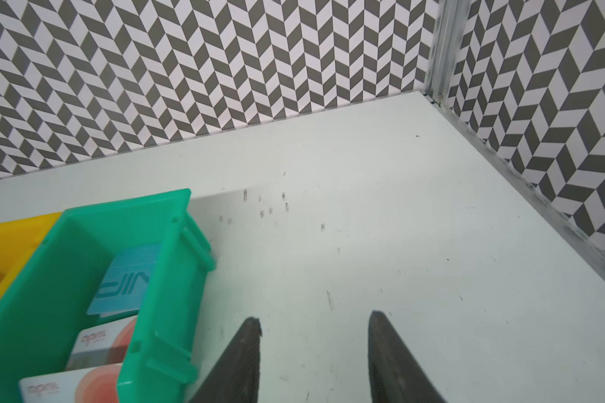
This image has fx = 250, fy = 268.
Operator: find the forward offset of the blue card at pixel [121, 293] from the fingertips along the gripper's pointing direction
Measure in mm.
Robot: 110 mm.
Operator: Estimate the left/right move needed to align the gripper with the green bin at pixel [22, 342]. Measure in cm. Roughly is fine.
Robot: Left by 20 cm.
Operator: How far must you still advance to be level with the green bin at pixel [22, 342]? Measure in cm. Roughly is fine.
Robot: 6 cm.
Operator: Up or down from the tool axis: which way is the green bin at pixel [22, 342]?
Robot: Down.
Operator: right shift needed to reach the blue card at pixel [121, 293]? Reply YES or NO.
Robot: NO.
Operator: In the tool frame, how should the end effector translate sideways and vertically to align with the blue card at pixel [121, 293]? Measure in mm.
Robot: Left by 169 mm; down by 108 mm.
